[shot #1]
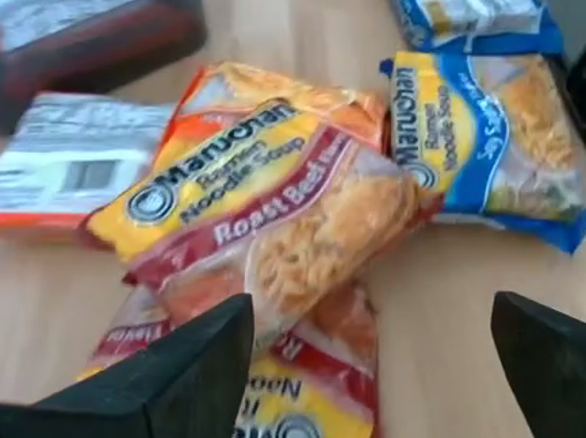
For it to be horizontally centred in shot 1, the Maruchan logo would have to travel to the right.
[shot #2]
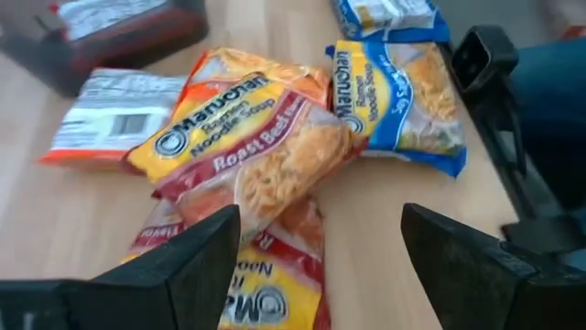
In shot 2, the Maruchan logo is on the left.
